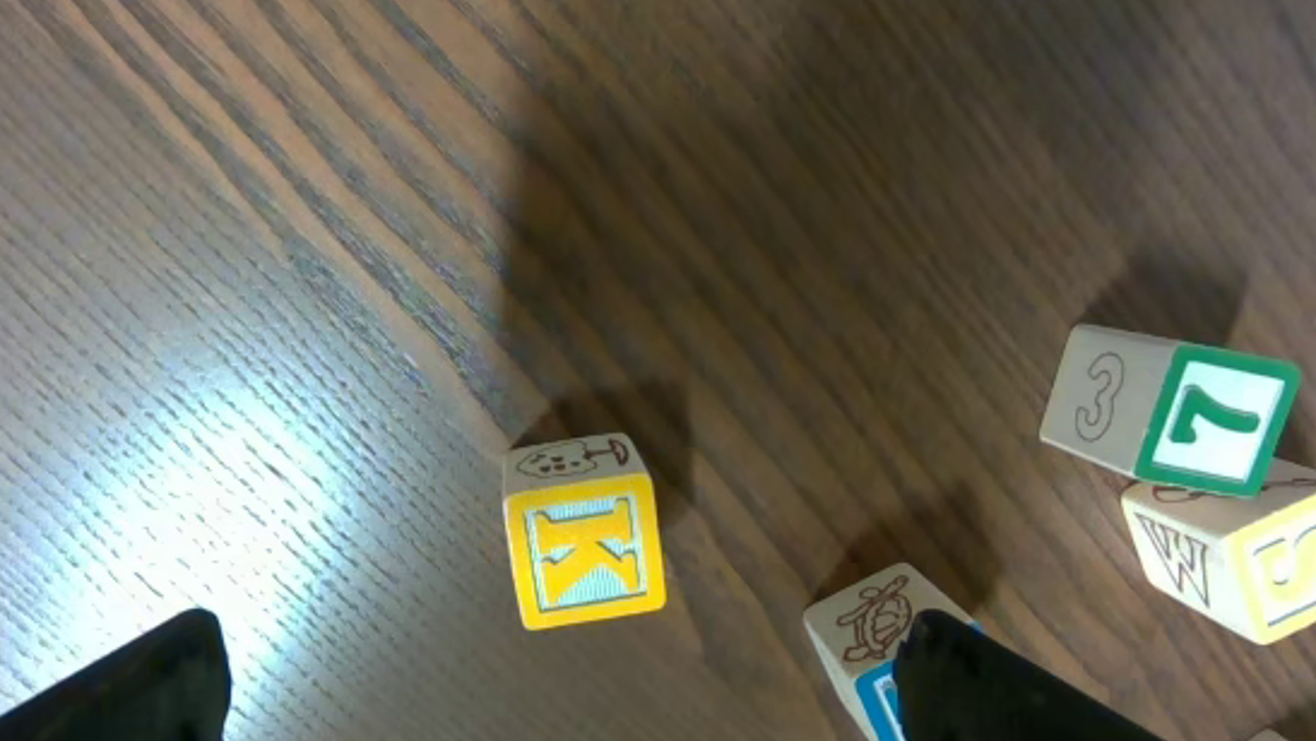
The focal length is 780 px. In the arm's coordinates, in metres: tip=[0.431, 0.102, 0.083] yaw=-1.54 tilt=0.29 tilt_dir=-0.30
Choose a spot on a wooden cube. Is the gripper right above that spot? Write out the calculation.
Wooden cube: at (581, 508)
Going straight down, the gripper lands at: (522, 499)
Error right in the picture ≈ 0.011 m
Error up in the picture ≈ -0.002 m
Picture right, in the arm's axes = (cos(yaw), sin(yaw)) = (cos(-1.54), sin(-1.54)) = (0.031, -1.000)
Picture up, in the arm's axes = (-sin(yaw), cos(yaw)) = (1.000, 0.031)
Move = error right × picture right + error up × picture up = 0.011 × (0.031, -1.000) + (-0.002) × (1.000, 0.031) = (-0.002, -0.011) m
New position = tip + move = (0.431, 0.102) + (-0.002, -0.011) = (0.429, 0.091) m
Length of the move = √((-0.002)² + (-0.011)²) = 0.011 m
Lined up (within 0.02 m)? 0.011 < 0.02, so yes
